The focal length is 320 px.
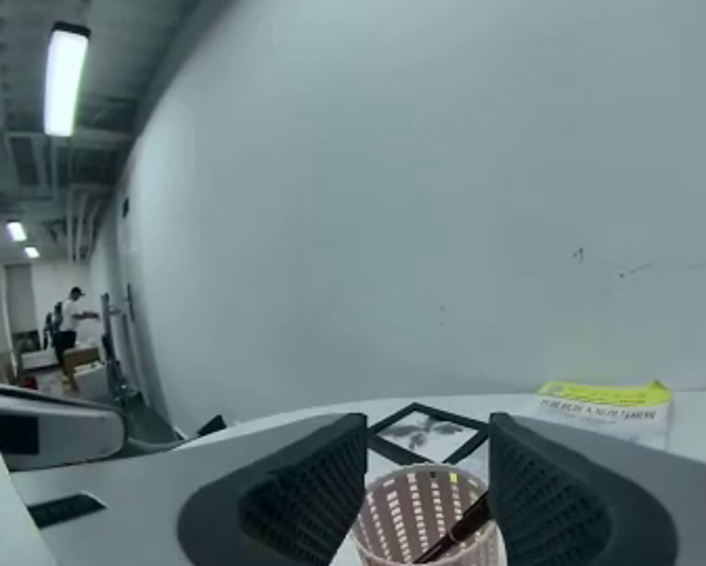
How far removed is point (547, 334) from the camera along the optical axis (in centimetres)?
43.7

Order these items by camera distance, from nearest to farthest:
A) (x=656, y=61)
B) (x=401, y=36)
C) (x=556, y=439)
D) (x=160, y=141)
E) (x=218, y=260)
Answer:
(x=556, y=439), (x=656, y=61), (x=401, y=36), (x=218, y=260), (x=160, y=141)

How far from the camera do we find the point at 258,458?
2.74 inches

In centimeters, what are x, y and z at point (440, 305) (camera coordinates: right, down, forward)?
(16.0, 4.2, 56.6)

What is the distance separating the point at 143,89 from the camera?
7.004 feet

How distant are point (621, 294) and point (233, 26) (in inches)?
60.90

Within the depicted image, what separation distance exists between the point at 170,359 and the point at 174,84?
1.603 meters

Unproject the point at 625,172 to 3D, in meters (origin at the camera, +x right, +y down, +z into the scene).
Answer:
(0.376, -0.152, 0.325)

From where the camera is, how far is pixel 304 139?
780 mm

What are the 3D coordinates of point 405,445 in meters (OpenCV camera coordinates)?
(0.061, 0.210, 0.385)

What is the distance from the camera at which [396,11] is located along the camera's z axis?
544mm

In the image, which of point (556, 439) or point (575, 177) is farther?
point (575, 177)

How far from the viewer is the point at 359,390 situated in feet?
2.457

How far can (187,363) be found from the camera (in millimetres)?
1655

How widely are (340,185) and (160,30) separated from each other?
2044mm

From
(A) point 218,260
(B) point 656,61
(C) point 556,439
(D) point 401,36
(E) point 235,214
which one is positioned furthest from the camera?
(A) point 218,260

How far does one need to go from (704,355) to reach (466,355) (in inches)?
15.23

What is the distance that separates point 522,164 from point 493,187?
61mm

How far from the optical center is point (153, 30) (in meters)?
1.569

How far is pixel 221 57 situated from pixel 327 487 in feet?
5.038

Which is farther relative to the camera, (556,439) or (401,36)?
(401,36)

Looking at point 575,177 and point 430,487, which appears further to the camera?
point 575,177

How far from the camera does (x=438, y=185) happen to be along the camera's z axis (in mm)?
538
